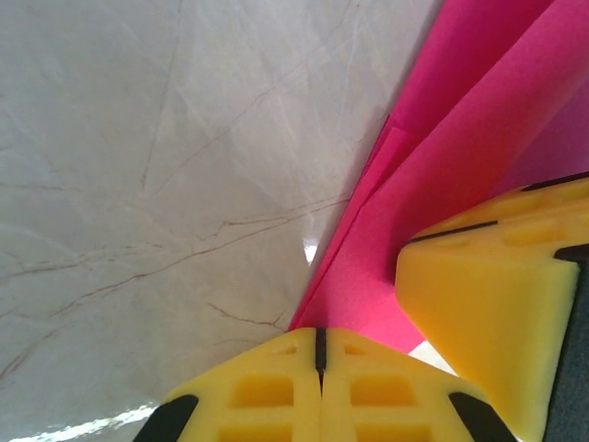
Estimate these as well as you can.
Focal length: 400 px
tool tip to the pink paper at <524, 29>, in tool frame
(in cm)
4.5 centimetres to the right, then 6.8 centimetres up, then 2.7 centimetres forward
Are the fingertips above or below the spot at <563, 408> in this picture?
above
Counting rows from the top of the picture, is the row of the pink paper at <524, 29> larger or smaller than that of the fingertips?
smaller
